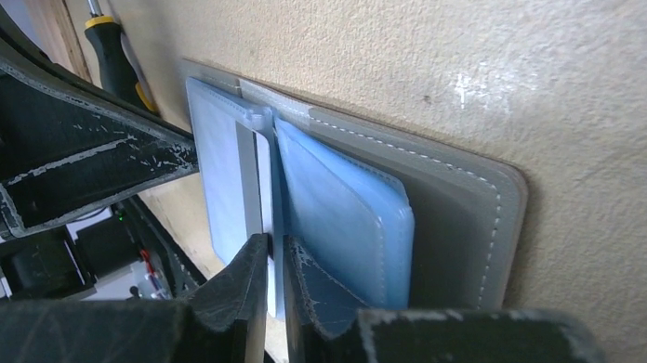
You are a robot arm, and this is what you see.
Relative to the TCP, is the grey bifold card holder @ (466, 189) off to the right?
yes
